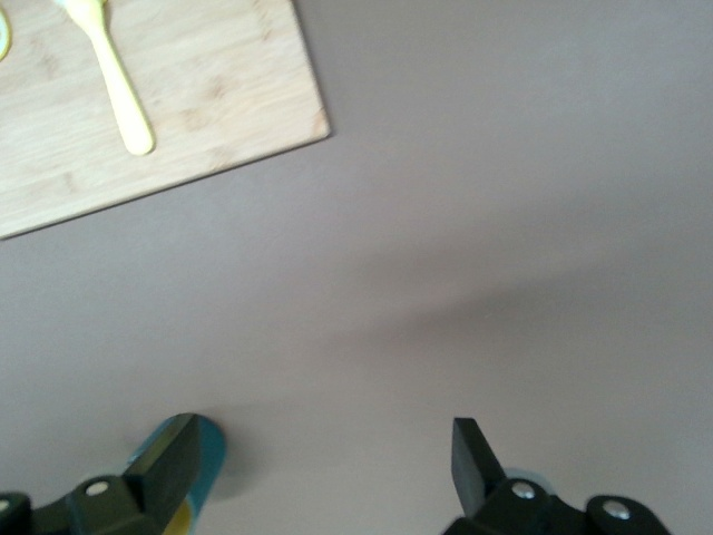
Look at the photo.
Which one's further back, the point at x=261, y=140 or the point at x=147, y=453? the point at x=261, y=140
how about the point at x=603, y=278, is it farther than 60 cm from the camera no
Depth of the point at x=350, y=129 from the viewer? 38.9 cm
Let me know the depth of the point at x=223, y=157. 37.7 cm
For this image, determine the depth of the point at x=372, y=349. 41.9 cm
